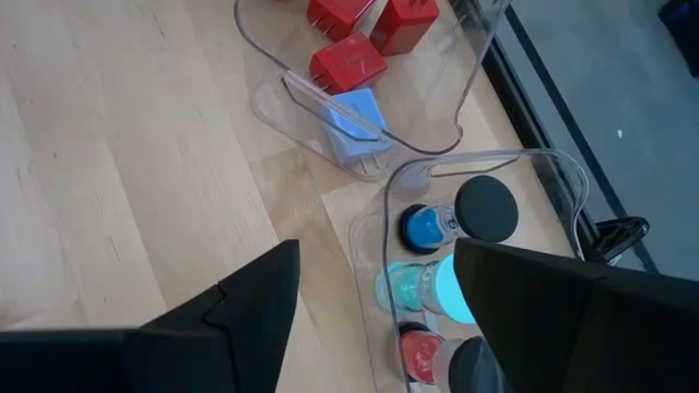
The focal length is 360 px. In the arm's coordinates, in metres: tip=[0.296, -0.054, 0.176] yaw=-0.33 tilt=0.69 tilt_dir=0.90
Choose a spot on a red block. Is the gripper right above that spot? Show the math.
Red block: at (347, 66)
Going straight down, the gripper lands at: (296, 282)
Gap right in the picture ≈ 0.032 m
Gap up in the picture ≈ 0.187 m
Picture right, in the arm's axes = (cos(yaw), sin(yaw)) = (cos(-0.33), sin(-0.33)) = (0.946, -0.324)
Picture up, in the arm's axes = (-sin(yaw), cos(yaw)) = (0.324, 0.946)
Move = gap right · picture right + gap up · picture up = 0.032 · (0.946, -0.324) + 0.187 · (0.324, 0.946) = (0.091, 0.167) m
Target = tip + move = (0.296, -0.054) + (0.091, 0.167) = (0.387, 0.113) m
Distance to move = √(0.091² + 0.167²) = 0.190 m
Lined up (within 0.02 m)? 0.190 ≥ 0.02, so no
